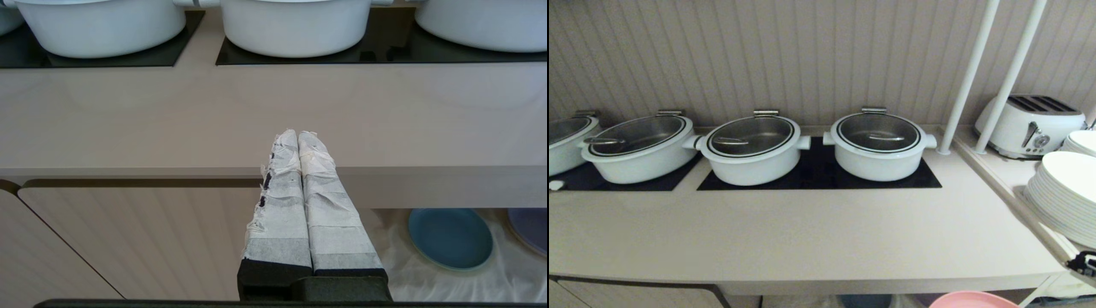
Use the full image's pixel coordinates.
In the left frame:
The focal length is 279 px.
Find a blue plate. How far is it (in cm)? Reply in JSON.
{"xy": [450, 237], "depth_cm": 71.0}
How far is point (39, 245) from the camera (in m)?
0.43
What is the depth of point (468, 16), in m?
0.53
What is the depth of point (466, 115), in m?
0.40
